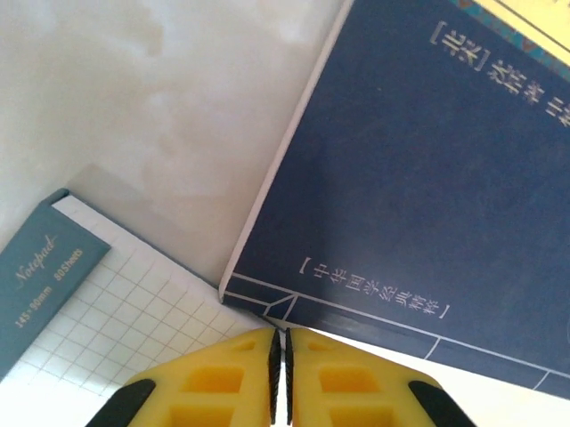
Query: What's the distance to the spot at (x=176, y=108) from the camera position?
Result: 79 mm
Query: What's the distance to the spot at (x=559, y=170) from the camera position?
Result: 96 mm
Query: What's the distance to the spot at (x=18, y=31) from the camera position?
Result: 69 mm
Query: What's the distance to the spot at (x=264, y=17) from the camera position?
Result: 76 mm
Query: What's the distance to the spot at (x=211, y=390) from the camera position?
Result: 73 mm
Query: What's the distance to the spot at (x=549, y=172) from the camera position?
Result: 96 mm
